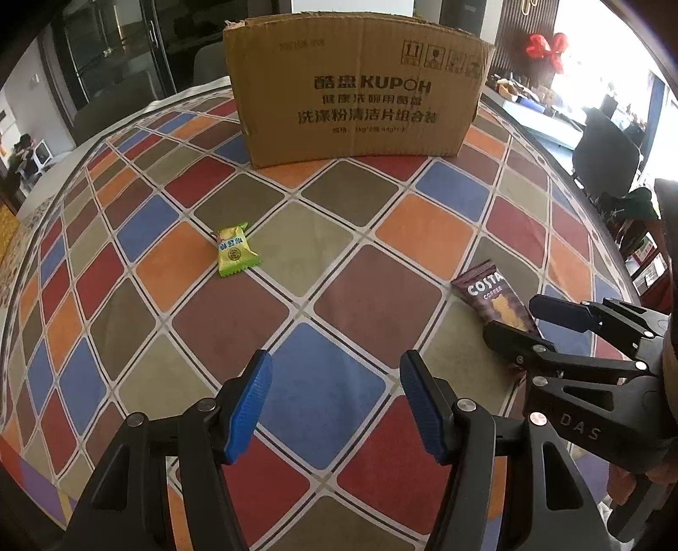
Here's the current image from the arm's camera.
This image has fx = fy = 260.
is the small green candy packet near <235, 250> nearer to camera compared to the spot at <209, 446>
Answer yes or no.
no
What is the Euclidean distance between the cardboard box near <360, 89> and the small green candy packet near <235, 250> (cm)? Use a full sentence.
In the real scene, the cardboard box near <360, 89> and the small green candy packet near <235, 250> are separated by 16.7 cm, point to point.
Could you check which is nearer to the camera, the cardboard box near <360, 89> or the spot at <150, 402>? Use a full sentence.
Looking at the cardboard box near <360, 89> and the spot at <150, 402>, what sits nearer the lens is the spot at <150, 402>.
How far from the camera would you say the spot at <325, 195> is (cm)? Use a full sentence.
In camera coordinates, the spot at <325, 195> has a depth of 21.7 cm.
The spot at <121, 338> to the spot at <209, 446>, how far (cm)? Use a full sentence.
A straight line from the spot at <121, 338> to the spot at <209, 446> would be 16.9 cm long.
